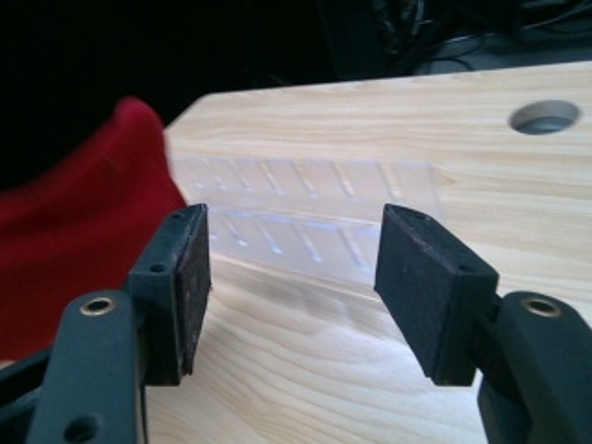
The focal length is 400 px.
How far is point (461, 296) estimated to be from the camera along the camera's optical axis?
76 millimetres

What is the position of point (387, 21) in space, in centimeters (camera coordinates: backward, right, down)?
(-154.8, 34.2, -76.0)

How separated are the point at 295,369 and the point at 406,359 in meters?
0.070

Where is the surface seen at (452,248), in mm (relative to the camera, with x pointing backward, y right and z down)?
(-84, 31, 5)

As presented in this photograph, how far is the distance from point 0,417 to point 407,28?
5.909 ft

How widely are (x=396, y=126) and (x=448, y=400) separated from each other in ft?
0.893

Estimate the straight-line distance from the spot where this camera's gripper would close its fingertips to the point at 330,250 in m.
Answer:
0.173

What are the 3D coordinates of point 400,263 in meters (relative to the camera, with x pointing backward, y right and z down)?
(-0.096, 0.024, 0.010)

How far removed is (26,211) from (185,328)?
0.144 m

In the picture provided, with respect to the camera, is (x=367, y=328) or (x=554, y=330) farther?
(x=367, y=328)

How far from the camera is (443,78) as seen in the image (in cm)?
44.2

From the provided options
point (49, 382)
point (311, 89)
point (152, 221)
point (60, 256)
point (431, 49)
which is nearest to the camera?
point (49, 382)

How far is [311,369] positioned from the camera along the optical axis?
0.259m

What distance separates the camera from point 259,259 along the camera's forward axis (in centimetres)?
34.6

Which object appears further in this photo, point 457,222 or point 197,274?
point 457,222

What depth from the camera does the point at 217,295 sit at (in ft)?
1.097

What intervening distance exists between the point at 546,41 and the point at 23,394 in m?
1.847

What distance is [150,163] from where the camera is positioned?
0.212 meters

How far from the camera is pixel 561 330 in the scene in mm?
67

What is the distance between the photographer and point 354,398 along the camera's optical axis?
0.238 meters

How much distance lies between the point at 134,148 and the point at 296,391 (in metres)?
0.175

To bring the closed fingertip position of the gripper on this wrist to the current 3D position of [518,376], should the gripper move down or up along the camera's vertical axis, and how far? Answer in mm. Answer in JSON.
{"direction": "down", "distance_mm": 17}

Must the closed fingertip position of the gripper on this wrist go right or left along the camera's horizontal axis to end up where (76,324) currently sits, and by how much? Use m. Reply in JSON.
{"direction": "left", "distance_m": 0.034}

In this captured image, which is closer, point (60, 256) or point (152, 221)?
point (60, 256)

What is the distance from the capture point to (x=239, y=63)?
1431 mm

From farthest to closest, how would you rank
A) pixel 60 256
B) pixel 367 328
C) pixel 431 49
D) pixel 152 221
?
pixel 431 49
pixel 367 328
pixel 152 221
pixel 60 256

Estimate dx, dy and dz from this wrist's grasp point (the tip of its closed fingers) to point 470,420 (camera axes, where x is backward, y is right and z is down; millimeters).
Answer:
(-98, 89, 94)
